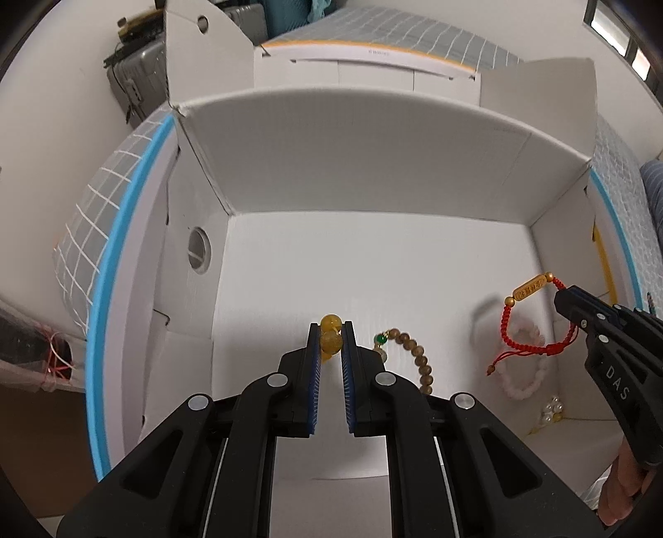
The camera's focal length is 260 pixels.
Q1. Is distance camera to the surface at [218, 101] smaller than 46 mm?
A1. No

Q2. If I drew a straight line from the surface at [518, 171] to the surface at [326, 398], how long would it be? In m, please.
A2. 0.231 m

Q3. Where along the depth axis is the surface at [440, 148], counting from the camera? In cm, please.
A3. 14.6 cm

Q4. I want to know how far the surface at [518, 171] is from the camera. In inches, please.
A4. 6.1 in

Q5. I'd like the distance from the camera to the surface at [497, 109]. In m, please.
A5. 0.245 m

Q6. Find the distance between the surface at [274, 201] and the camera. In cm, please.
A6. 20.3 cm

